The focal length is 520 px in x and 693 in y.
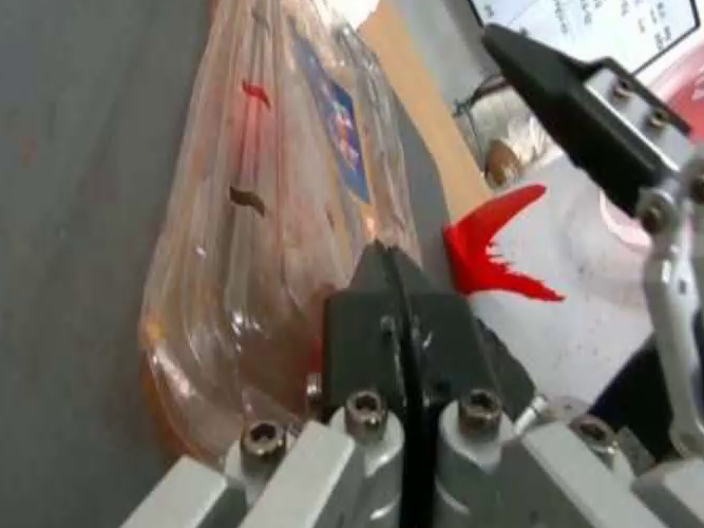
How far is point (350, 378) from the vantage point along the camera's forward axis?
104 mm

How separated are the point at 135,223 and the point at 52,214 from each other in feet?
0.081

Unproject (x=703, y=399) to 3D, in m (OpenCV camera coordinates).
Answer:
(0.083, 0.024, 0.121)

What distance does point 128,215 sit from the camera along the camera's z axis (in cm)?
14.1

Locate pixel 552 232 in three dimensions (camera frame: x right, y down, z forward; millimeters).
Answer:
(131, -15, 338)

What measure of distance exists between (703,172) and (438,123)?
55.8cm

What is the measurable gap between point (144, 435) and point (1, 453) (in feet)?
0.105

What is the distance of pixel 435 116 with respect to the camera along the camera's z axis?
0.652 meters

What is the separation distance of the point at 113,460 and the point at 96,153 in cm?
6.5

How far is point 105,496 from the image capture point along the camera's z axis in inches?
4.19

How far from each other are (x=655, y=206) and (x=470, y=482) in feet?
0.226

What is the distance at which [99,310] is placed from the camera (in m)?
0.122

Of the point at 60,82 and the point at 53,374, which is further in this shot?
the point at 60,82

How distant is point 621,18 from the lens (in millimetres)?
2804

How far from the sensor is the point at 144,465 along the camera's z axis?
11.7 centimetres

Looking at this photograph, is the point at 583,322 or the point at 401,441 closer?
the point at 401,441

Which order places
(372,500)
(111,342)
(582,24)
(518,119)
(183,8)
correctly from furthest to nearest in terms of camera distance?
(582,24) > (518,119) > (183,8) > (111,342) > (372,500)

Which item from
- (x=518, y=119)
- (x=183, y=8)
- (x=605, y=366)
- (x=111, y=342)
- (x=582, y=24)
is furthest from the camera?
(x=582, y=24)

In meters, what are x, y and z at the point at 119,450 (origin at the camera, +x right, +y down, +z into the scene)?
(-0.053, 0.032, 0.113)

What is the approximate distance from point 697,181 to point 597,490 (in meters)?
0.070

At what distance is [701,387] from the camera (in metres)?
0.121

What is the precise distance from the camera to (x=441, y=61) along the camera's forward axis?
3.177 metres

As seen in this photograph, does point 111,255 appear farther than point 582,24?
No
